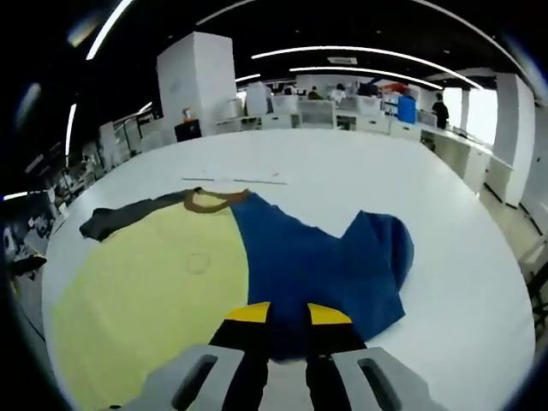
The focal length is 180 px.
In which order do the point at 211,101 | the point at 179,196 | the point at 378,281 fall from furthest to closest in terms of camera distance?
1. the point at 211,101
2. the point at 179,196
3. the point at 378,281

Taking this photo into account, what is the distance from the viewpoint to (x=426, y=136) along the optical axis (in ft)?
7.276

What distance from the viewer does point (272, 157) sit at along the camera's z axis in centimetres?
46.0

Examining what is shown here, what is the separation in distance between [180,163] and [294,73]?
6.111 metres

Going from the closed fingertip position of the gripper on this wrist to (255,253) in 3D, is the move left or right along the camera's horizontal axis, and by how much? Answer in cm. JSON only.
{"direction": "left", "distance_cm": 4.2}

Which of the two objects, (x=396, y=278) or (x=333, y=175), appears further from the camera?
(x=333, y=175)

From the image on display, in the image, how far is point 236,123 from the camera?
254.5cm

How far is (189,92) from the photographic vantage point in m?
1.931

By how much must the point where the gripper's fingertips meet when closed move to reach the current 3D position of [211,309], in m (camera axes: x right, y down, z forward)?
(-0.075, 0.025, 0.011)

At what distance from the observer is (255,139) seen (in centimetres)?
66.6

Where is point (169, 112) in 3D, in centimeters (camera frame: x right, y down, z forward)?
(-191.6, -177.9, 219.9)

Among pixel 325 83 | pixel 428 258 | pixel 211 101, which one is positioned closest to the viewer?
pixel 428 258

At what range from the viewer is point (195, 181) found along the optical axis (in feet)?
1.264

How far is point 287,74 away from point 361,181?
6136 millimetres

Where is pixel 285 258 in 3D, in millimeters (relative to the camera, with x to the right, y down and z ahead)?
(2, 40, 183)

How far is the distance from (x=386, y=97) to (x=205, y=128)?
15.878ft

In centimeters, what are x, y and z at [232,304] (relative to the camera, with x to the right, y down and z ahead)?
(-4.5, 7.5, 14.2)

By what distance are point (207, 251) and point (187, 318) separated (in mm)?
86

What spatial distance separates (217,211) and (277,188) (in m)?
0.113

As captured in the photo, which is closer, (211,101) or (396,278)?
(396,278)

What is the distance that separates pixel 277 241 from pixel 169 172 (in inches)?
19.28

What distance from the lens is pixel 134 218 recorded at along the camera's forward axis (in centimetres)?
27.7

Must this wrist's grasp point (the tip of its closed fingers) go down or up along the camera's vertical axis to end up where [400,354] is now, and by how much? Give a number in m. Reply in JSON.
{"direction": "down", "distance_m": 0.053}

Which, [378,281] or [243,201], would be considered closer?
[378,281]

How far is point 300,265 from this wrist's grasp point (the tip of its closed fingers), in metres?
0.042

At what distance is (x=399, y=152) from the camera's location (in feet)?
1.565

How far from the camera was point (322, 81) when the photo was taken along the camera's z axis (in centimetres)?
450.3
